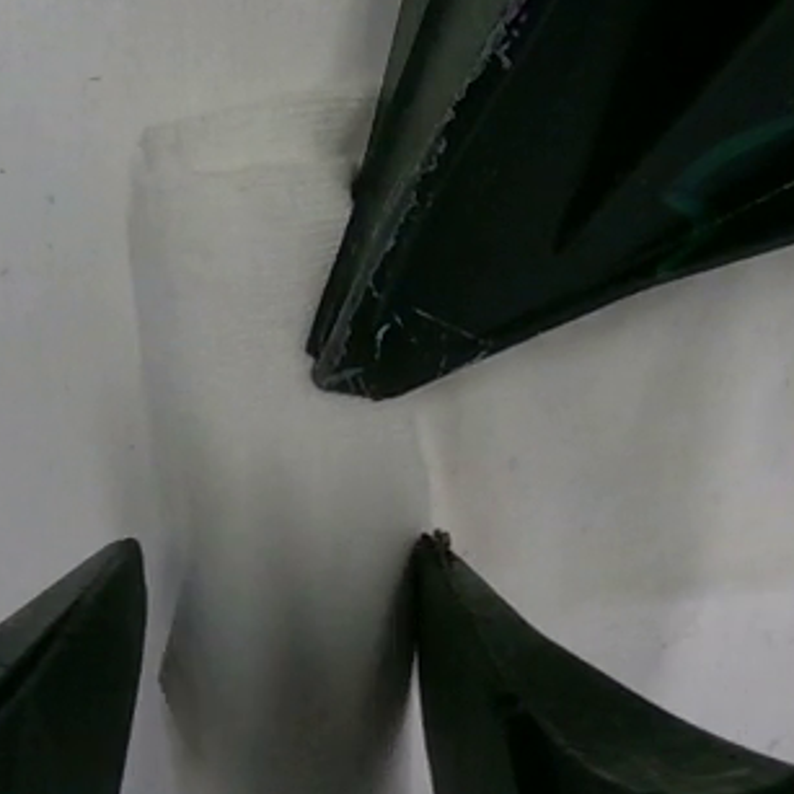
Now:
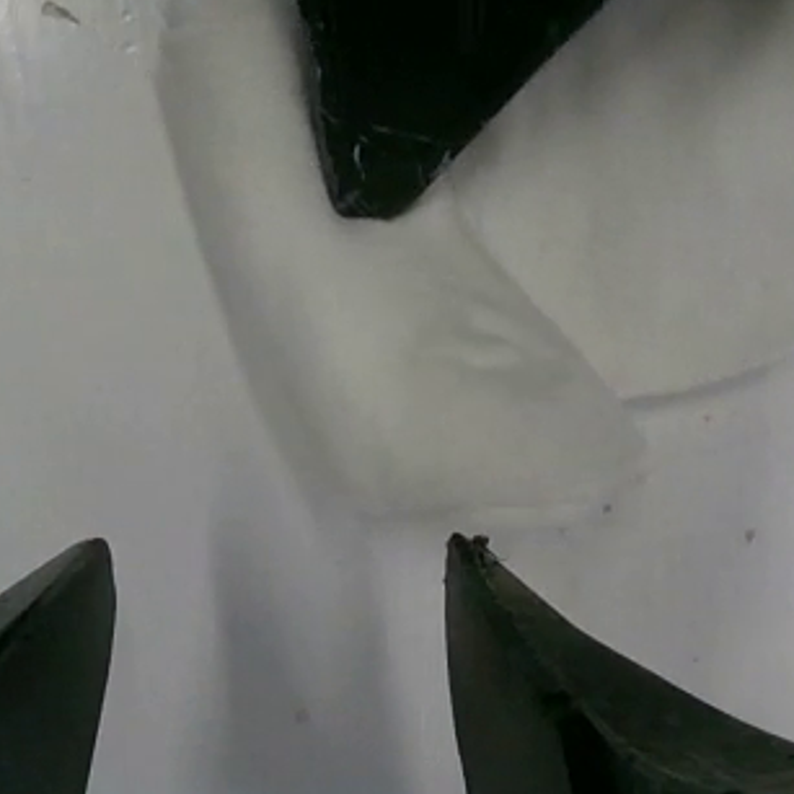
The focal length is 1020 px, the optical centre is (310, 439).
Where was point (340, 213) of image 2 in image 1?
moved
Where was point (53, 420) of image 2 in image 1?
[100, 384]
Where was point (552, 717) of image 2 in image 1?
on the gripper
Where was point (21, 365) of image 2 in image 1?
[67, 314]
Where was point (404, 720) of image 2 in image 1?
hidden
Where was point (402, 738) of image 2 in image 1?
hidden
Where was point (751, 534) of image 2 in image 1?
out of view
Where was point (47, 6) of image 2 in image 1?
out of view
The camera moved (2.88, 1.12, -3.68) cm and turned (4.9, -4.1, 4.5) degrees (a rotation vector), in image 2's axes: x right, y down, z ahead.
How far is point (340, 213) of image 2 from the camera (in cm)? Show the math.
Same point in image 1: it moved, so can't triangulate
Depth ≈ 17.8 cm
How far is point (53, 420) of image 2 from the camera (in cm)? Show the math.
Same point in image 1: (100, 384)
Lens distortion: small
With the camera's turn undone = (100, 384) rotated by (-4.9, 4.1, -4.5) degrees = (175, 485)
Disparity in x = 175 − 53 = 122 px
Pixels from centre = 175 − 310 = -135 px
Depth = (focal length × move right − pixels from centre × move ahead) / disparity = (1020 × 2.88 − (-135) × (-3.68)) / 122 = (2937.6 − 496.8) / 122 = 2440.8 / 122 = 20.0 cm
